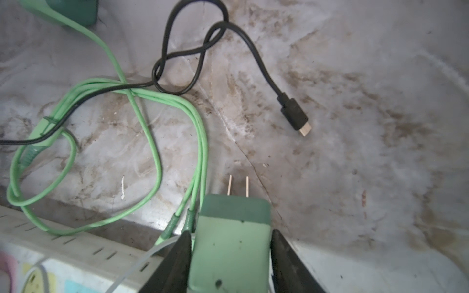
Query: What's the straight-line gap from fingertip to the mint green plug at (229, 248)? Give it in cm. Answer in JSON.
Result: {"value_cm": 1.2}
